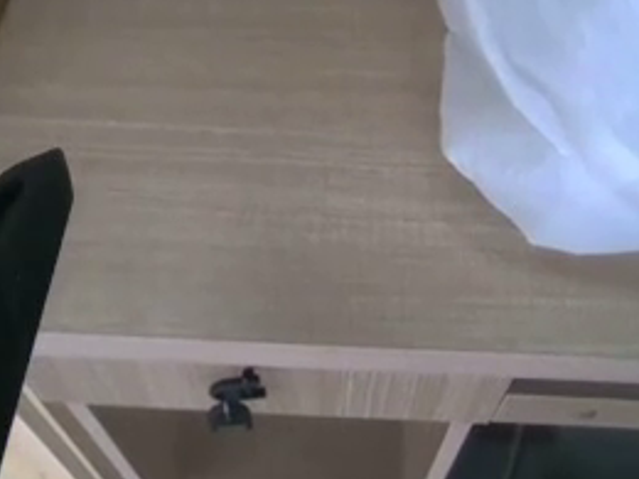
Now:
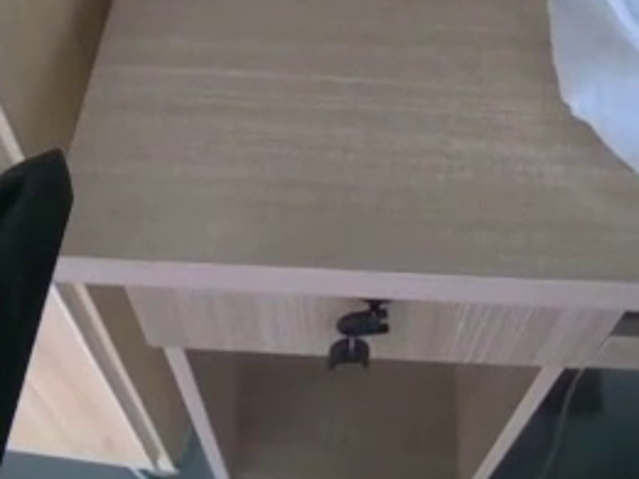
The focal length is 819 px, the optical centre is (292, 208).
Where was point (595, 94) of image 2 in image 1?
[474, 149]
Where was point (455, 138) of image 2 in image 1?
[335, 193]
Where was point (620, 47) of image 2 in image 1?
[499, 100]
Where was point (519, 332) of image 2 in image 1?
[412, 393]
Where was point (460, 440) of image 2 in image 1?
[403, 472]
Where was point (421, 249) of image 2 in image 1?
[288, 315]
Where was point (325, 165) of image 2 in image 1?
[196, 224]
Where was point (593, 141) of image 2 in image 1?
[480, 194]
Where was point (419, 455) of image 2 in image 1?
out of view
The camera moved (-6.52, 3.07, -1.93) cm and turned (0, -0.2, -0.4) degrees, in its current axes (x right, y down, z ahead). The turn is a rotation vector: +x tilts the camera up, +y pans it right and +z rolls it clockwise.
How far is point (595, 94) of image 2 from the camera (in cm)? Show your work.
Same point in image 1: (474, 149)
Lens distortion: small
Without the rotation = (474, 149) rotated by (0, 0.2, 0.4) degrees = (477, 150)
Shift in x = 477 - 595 = -118 px
Pixels from centre = 477 - 292 = 185 px
Depth = (focal length · move right - pixels from centre · move ahead) / shift = (819 · (-6.52) - 185 · (-1.93)) / (-118) = (-5339.88 - (-357.05)) / (-118) = -4982.83 / (-118) = 42.2 cm
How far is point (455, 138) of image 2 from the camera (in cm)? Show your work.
Same point in image 1: (335, 193)
Lens distortion: small
Without the rotation = (335, 193) rotated by (0, 0.2, 0.4) degrees = (338, 193)
Shift in x = 338 - 455 = -117 px
Pixels from centre = 338 - 292 = 46 px
Depth = (focal length · move right - pixels from centre · move ahead) / shift = (819 · (-6.52) - 46 · (-1.93)) / (-117) = (-5339.88 - (-88.78)) / (-117) = -5251.1 / (-117) = 44.9 cm
